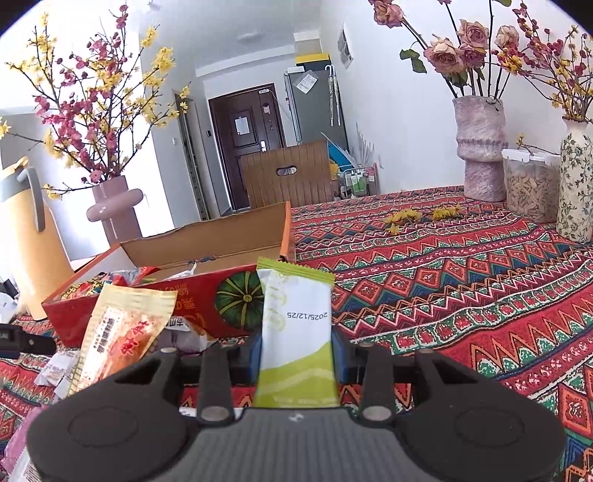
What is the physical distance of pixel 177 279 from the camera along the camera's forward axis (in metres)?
0.22

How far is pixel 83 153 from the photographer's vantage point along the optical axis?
38.4 centimetres

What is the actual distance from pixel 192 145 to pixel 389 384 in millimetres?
4028

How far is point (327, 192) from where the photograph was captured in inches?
46.50

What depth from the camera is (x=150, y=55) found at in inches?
82.37

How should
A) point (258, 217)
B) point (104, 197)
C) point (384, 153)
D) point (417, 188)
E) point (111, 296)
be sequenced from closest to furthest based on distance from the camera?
point (111, 296), point (258, 217), point (104, 197), point (417, 188), point (384, 153)

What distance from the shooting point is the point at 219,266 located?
41.1 centimetres

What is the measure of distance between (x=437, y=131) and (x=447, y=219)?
0.72m

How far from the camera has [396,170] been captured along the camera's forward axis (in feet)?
4.83

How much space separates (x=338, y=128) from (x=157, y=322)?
305.2cm

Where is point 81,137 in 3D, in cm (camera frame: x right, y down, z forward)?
(-41.5, -25.1, 36.3)

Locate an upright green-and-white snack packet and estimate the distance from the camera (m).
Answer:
(295, 330), 0.112 m

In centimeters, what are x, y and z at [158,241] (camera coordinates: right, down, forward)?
(-24.0, -4.6, 43.5)

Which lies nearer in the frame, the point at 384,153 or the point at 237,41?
the point at 384,153

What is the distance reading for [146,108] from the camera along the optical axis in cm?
46.8

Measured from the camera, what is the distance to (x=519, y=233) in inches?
12.76

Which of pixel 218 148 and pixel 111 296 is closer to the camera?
pixel 111 296

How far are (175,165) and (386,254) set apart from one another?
123.91 inches

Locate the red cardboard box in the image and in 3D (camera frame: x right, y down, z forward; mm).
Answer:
(200, 297), at (-82, 25, 224)
